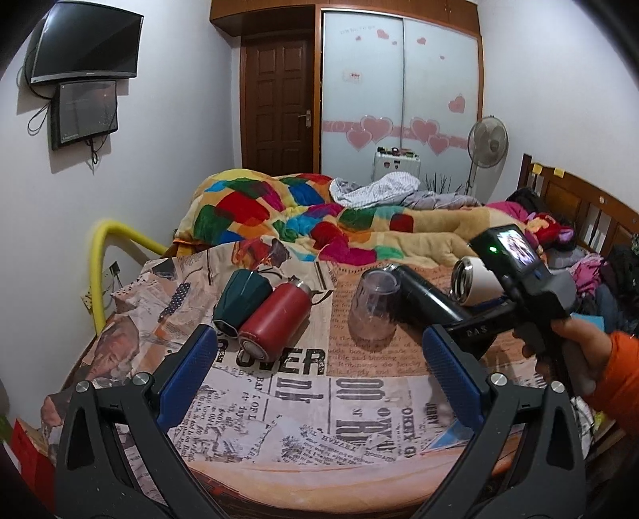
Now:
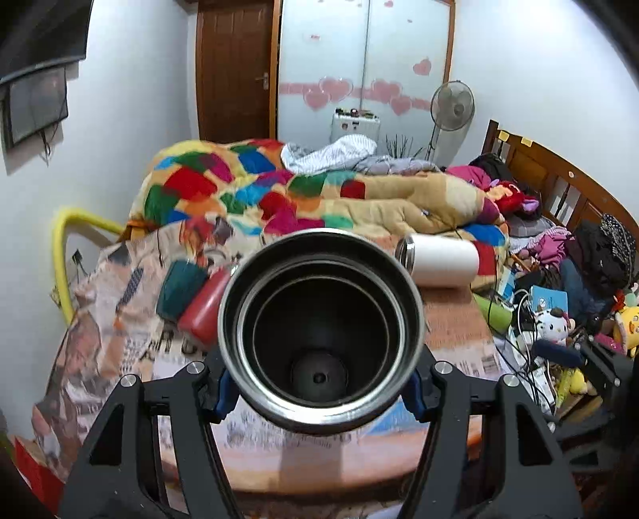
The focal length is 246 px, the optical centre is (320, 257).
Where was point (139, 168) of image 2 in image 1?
[184, 193]
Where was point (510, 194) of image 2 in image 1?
[547, 225]
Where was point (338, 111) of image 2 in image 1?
[379, 149]
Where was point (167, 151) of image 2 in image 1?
[217, 176]
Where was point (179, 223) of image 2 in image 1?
[232, 244]
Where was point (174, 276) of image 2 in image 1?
[236, 285]
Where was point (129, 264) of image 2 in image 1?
[175, 278]
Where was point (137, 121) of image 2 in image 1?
[184, 147]
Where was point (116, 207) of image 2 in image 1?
[158, 229]
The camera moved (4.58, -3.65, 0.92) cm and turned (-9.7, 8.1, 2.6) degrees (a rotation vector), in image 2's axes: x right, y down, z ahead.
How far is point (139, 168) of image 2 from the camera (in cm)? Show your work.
Same point in image 1: (184, 193)
Lens distortion: too large to triangulate
Depth ≈ 139.3 cm
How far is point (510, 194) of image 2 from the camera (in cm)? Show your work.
Same point in image 1: (547, 225)
Lens distortion: too large to triangulate
Depth ≈ 82.3 cm
